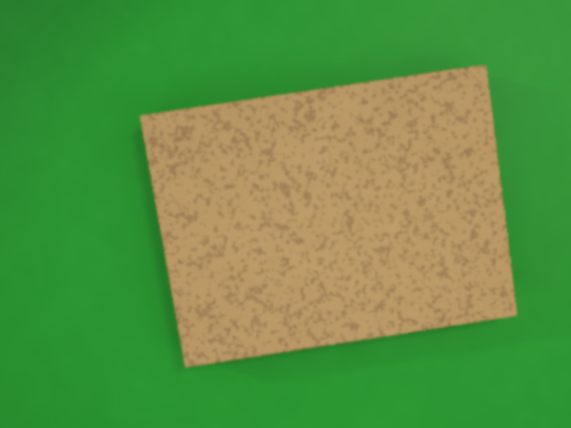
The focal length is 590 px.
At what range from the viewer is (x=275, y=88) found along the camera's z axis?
431 millimetres

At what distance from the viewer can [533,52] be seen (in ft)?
1.373

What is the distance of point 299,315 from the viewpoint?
406mm

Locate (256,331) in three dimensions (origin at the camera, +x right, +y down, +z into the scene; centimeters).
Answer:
(-1.9, 8.2, 40.8)

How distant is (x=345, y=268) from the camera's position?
0.403 m

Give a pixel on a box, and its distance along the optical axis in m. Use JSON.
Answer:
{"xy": [331, 215], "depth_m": 0.403}

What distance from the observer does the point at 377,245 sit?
1.317 ft

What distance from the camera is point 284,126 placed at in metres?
0.404

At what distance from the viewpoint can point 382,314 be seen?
0.402 metres

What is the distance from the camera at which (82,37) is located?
0.439 m
